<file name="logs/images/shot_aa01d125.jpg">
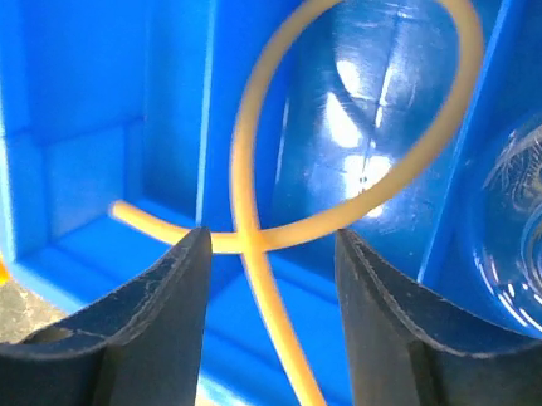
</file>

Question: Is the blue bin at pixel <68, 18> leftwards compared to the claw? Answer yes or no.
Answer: yes

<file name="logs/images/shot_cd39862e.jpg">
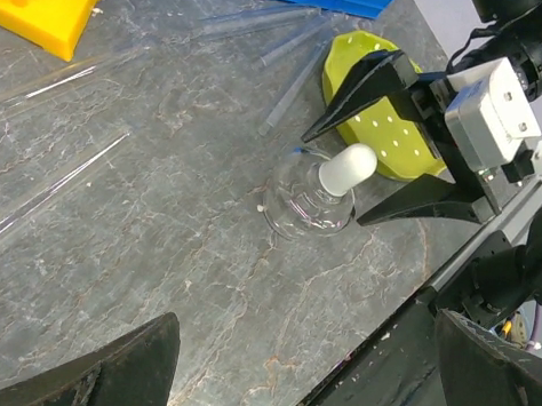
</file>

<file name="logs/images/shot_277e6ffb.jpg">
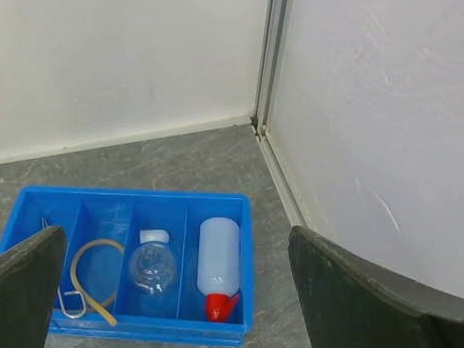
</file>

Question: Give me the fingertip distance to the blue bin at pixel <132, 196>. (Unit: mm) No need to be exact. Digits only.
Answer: 445

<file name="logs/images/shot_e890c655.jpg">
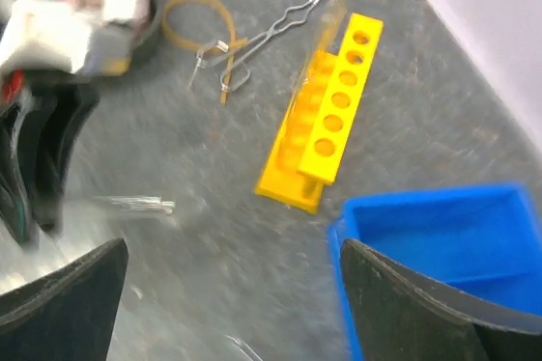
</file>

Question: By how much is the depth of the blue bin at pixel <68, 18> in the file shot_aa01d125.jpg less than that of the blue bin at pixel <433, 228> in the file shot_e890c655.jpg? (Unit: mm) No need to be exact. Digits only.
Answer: 256

